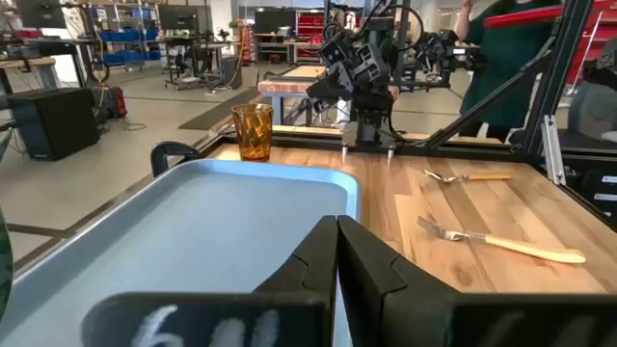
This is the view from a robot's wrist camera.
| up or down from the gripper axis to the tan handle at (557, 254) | Down. |
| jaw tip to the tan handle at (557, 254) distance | 42.5 centimetres. |
